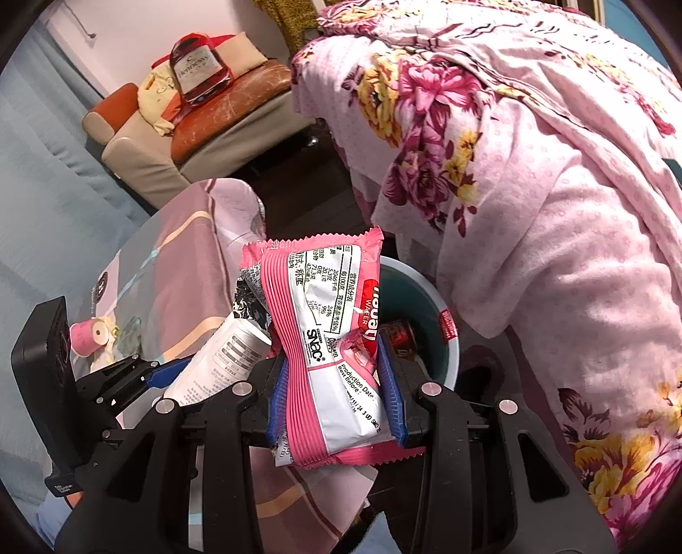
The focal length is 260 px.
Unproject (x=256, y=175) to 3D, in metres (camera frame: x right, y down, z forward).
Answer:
(-0.411, -0.510, 1.228)

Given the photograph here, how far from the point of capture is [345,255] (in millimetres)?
115

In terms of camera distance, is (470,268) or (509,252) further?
(470,268)

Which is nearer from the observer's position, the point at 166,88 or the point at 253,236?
the point at 253,236

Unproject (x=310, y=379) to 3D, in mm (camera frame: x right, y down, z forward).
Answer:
(-10, 39, 93)

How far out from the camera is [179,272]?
33.3 centimetres

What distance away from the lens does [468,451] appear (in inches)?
1.93

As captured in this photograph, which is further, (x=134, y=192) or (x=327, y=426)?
(x=134, y=192)

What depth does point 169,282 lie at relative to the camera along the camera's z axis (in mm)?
331

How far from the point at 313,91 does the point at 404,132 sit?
1.106 feet

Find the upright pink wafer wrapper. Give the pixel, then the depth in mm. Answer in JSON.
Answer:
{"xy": [328, 341], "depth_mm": 99}

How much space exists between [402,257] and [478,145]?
257 mm

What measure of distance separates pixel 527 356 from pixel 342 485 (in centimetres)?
28.0

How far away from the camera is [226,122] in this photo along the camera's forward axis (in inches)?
34.62

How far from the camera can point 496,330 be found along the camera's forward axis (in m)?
0.202

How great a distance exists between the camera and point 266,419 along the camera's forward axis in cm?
6.7

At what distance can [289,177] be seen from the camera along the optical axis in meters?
1.184

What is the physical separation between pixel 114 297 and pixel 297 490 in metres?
0.498
